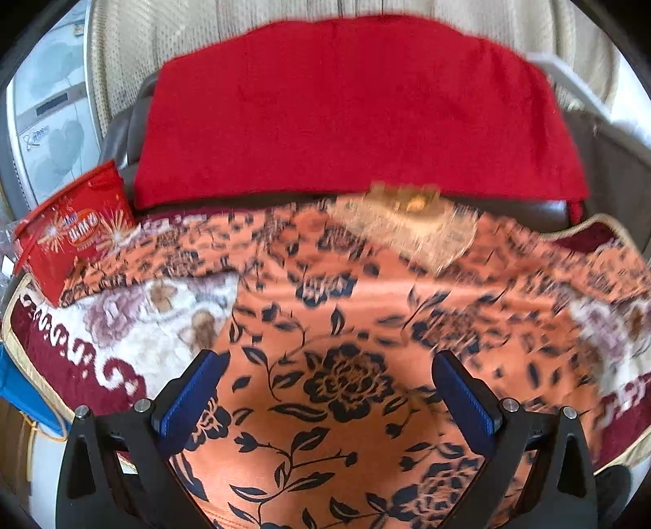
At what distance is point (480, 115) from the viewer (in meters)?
0.394

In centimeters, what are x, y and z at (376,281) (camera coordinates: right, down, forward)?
(6.1, 0.5, 28.1)

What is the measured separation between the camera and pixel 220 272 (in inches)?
12.14

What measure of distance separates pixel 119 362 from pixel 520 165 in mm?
804

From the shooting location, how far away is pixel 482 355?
0.210m

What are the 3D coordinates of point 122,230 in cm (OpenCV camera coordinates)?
(-42.7, -10.1, 39.9)

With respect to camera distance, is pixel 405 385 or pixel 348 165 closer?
pixel 405 385

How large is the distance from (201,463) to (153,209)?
0.538 metres

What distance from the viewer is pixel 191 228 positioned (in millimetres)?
386

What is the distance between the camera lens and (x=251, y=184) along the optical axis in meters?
0.467

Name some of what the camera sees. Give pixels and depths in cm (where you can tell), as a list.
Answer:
- dark leather sofa [545,210]
- plush floral blanket [134,326]: 23.5 cm
- orange blouse [334,366]: 21.6 cm
- red printed tub [75,236]
- red cloth [350,110]: 43.4 cm

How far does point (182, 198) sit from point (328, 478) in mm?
563

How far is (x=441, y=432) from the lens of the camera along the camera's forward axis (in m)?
0.163

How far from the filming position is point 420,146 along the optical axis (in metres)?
0.435

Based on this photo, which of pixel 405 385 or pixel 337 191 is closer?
pixel 405 385

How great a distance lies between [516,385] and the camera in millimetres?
178

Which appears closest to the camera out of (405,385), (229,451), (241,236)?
(229,451)

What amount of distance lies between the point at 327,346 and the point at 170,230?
34.9 cm
